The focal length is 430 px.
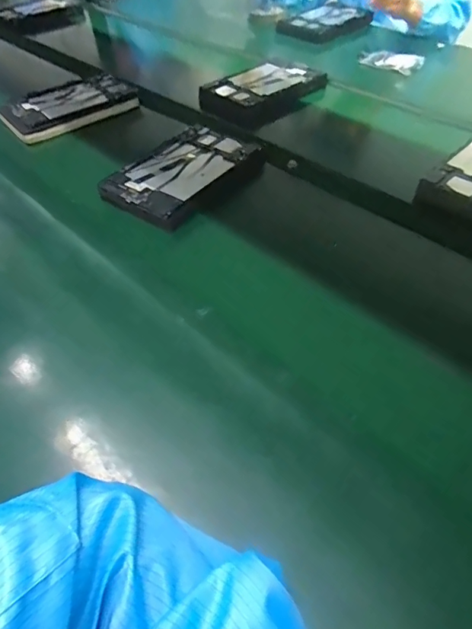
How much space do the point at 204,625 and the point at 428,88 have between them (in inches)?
56.74

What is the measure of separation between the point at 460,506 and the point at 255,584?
25.94 inches

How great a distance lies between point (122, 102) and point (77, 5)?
78.0cm

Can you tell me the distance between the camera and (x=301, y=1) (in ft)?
4.25

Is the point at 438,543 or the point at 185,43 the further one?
the point at 185,43

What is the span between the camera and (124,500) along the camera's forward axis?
0.28 meters

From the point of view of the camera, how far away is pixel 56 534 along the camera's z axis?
242mm

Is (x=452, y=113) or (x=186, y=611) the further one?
(x=452, y=113)

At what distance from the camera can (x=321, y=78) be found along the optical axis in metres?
0.92

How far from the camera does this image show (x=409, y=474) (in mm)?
839

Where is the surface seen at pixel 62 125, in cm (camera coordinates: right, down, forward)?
(-33.1, -36.0, 81.5)

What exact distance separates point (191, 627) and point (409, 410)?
0.75 metres

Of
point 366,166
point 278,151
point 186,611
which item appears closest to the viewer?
point 186,611

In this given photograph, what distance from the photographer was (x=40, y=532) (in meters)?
0.24

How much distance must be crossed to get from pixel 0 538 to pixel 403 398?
0.81 m

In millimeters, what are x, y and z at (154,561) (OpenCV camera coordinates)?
(-51, 155, 268)

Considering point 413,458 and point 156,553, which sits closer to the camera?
point 156,553

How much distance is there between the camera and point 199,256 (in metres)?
0.87

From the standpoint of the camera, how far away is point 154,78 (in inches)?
76.50

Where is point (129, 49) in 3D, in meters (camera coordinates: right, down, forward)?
(-0.431, -1.077, 1.739)

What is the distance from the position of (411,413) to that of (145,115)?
84.7cm

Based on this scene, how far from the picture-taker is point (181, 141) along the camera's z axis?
0.73m

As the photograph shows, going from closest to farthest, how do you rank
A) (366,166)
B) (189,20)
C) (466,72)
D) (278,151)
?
1. (278,151)
2. (466,72)
3. (366,166)
4. (189,20)
